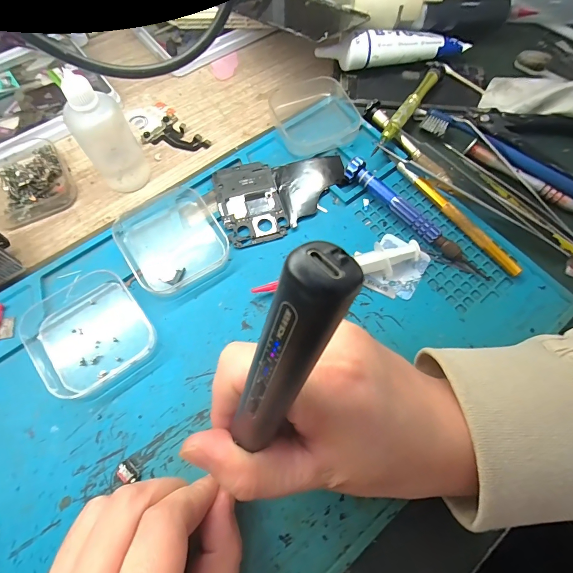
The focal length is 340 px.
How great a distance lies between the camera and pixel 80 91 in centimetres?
20.0

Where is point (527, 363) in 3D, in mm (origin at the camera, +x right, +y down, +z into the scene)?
(123, 39, 172)

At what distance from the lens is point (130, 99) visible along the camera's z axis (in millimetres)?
296

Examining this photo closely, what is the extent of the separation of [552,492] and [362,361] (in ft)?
0.323

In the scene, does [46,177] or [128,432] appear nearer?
[128,432]

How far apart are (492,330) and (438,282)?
0.148 feet

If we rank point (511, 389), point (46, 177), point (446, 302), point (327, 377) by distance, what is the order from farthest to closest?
point (46, 177) → point (446, 302) → point (511, 389) → point (327, 377)

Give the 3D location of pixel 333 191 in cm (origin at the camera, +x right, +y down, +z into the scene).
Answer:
(3.5, -7.2, 25.5)

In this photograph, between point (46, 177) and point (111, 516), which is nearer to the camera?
point (111, 516)

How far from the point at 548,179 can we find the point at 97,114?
12.52 inches

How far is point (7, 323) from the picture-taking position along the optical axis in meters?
0.212

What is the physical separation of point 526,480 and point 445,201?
0.179m

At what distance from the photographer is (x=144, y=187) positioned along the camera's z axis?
26.4 cm

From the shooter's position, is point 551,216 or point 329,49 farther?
point 329,49

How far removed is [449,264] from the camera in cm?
23.6

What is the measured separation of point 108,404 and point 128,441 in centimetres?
2.5

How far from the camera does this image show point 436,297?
0.228 m

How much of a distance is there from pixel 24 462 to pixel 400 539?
0.680 feet

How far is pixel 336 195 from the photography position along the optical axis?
25.5cm

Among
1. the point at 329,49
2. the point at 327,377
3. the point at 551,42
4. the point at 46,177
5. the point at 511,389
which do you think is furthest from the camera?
the point at 551,42

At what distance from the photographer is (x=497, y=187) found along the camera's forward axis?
0.262 m

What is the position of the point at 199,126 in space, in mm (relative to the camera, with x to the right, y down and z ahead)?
(-74, -135, 287)

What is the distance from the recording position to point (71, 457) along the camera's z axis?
0.188 meters
